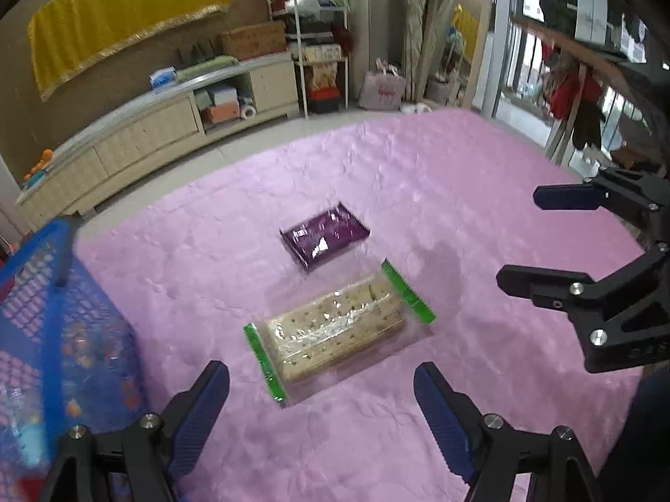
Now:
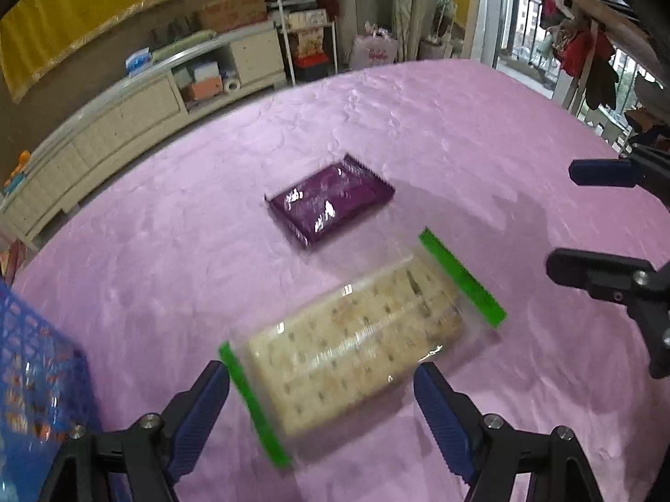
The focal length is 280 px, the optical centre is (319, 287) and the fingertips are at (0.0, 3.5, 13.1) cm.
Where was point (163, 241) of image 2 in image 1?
[203, 254]
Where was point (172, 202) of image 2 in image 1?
[209, 226]
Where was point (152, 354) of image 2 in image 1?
[193, 330]
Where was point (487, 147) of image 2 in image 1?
[453, 199]
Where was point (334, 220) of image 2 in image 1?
[326, 250]
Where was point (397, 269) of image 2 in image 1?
[362, 284]
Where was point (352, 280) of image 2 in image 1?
[334, 289]
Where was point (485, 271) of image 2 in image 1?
[426, 289]
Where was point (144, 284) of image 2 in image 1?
[188, 283]
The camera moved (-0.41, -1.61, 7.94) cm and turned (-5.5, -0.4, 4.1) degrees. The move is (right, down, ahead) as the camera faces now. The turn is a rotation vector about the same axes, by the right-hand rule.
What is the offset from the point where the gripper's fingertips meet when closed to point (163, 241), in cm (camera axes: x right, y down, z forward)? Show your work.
Same point in image 1: (203, 254)
Lens distortion: too large to triangulate
Depth by eye ≈ 17.6 cm
Right of the camera ≈ -11.1 cm
Down from the camera ≈ -3.3 cm
Offset = (right, down, depth) - fingertips = (-11.1, -3.3, 17.6) - (0.0, 3.5, 13.1) = (-11.1, -6.8, 4.5) cm
Between the fingers? no
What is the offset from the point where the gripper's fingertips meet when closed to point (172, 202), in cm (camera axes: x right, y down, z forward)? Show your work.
Same point in image 1: (209, 226)
Lens distortion: too large to triangulate
Depth by eye ≈ 19.6 cm
Right of the camera ≈ -11.9 cm
Down from the camera ≈ -6.9 cm
Offset = (right, down, depth) - fingertips = (-11.9, -6.9, 19.6) - (0.0, 3.5, 13.1) = (-11.9, -10.4, 6.5) cm
Between the fingers? no
